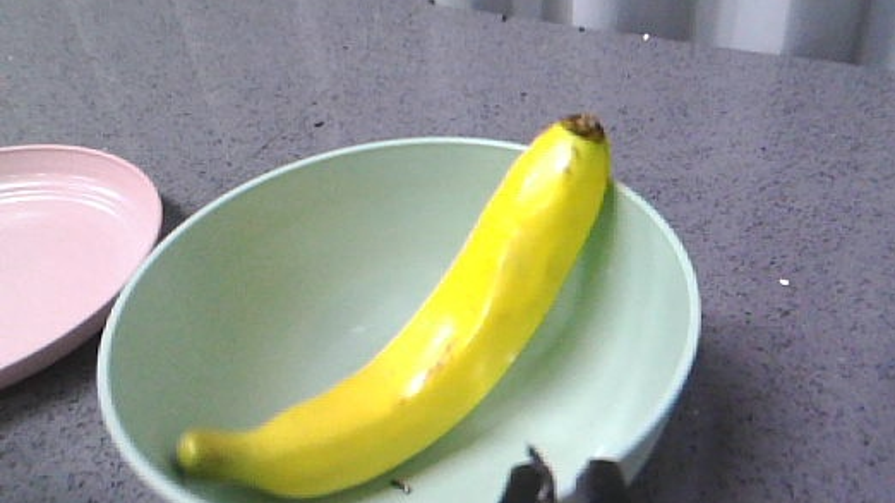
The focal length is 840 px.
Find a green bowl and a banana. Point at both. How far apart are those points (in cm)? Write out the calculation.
Green bowl: pixel (295, 275), depth ≈ 35.4 cm
Banana: pixel (340, 438), depth ≈ 30.7 cm
Gap in the image plane ≈ 6.8 cm
Depth gap = 35.4 − 30.7 = 4.7 cm
Total distance = √(gap in the image plane² + depth gap²) = √(6.8² + 4.7²) = 8.3 cm
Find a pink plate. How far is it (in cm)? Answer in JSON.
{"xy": [78, 206], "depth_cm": 47.5}
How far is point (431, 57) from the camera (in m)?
0.624
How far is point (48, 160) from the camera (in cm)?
48.5
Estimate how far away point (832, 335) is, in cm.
39.9
